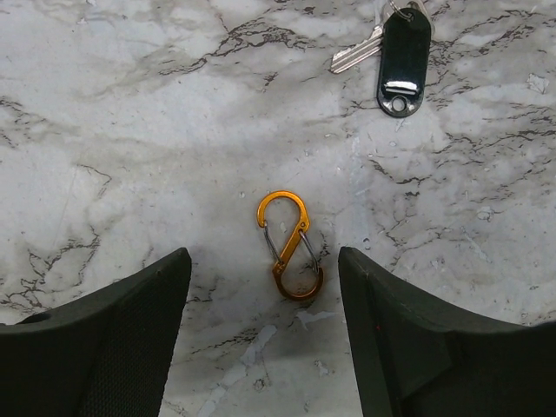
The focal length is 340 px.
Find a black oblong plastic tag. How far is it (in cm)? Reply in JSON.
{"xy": [406, 39], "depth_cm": 15.5}
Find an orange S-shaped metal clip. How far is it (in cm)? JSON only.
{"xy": [301, 226], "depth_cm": 15.5}
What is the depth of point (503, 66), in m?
0.162
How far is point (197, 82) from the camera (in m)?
0.150
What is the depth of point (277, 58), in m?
0.153
